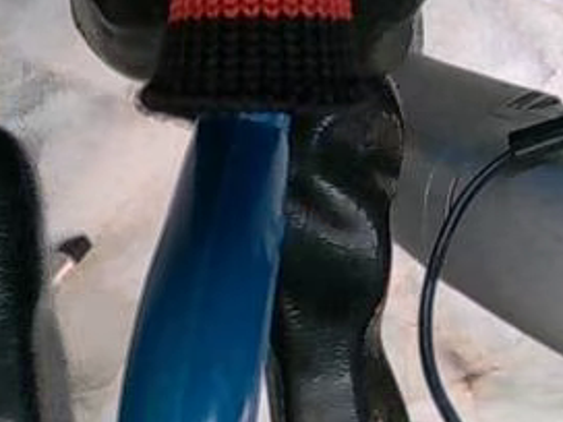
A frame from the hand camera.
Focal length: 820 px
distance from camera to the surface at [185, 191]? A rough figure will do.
About 3 inches.
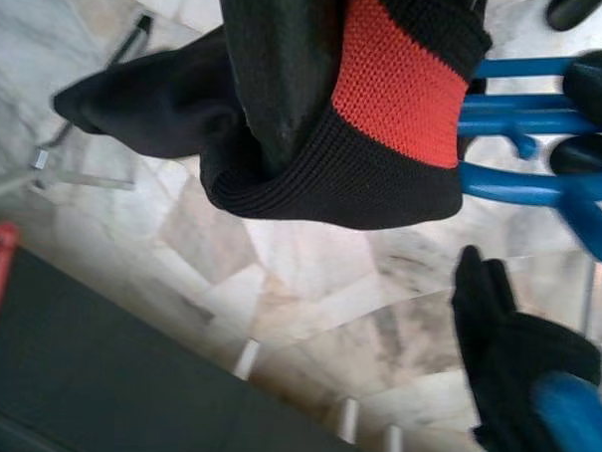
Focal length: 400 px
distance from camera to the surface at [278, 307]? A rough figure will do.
About 46 inches.
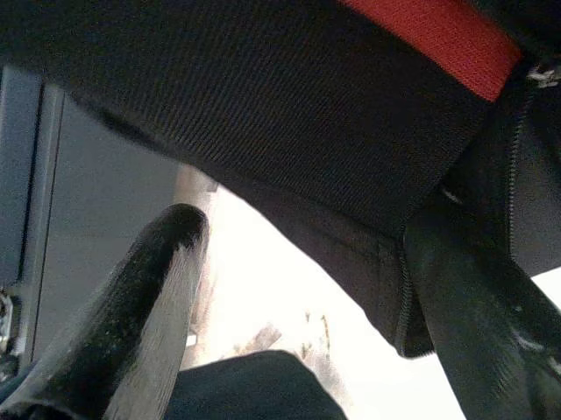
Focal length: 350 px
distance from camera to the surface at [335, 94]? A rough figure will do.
About 3 inches.
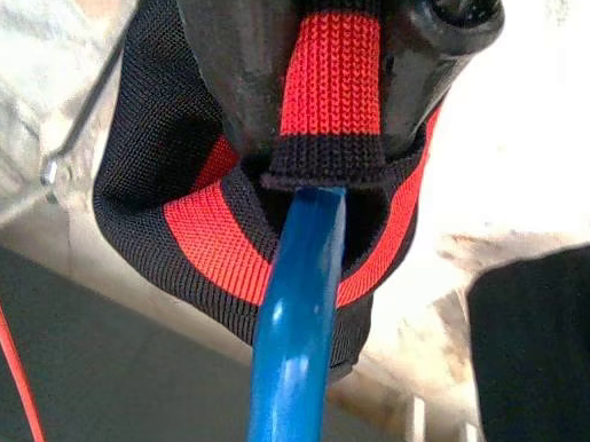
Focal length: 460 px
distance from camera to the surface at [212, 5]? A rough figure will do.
About 2 inches.
